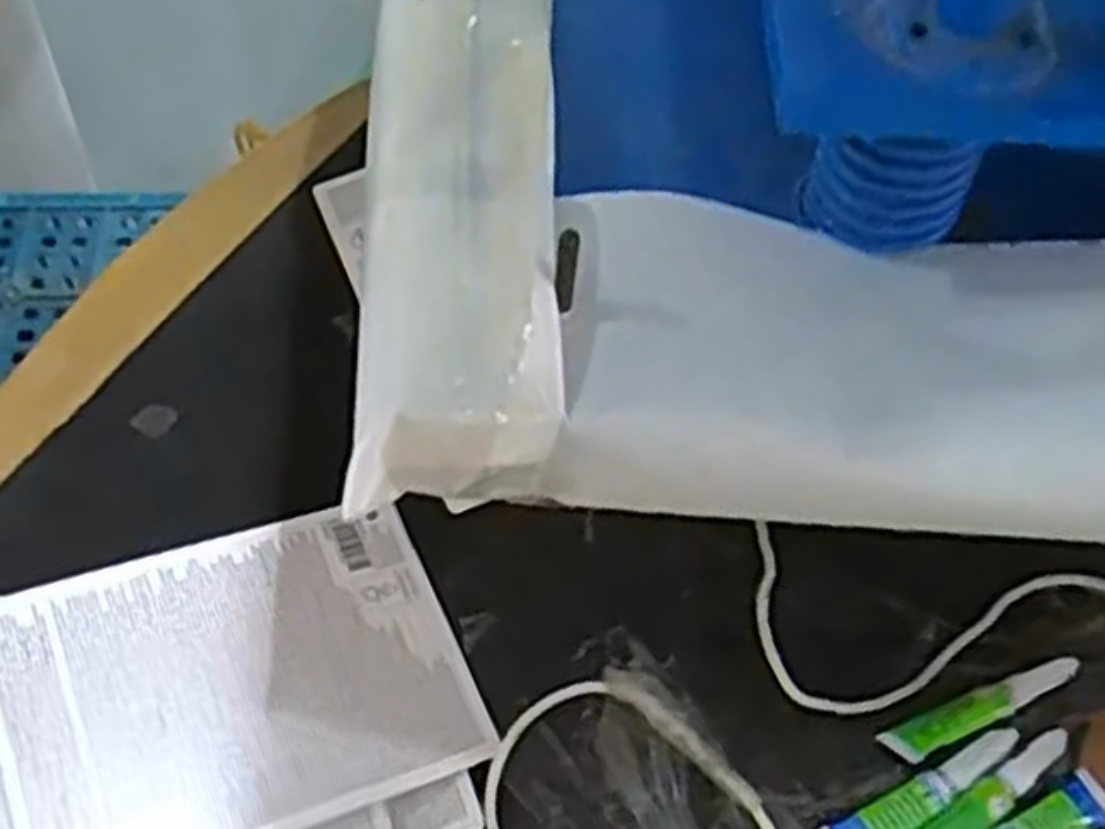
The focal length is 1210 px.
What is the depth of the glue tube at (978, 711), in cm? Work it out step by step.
Edge pixels: (890, 752), (1077, 659)
Real span: about 7.8 cm
Apparent span = sqrt((1077 - 890)^2 + (752 - 659)^2) = 209 px
Depth = focal length * real span / apparent span = 1210 * 7.8 / 209 = 45.2 cm
